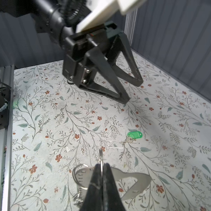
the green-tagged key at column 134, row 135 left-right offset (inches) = 4 right
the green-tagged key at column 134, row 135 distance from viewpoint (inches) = 15
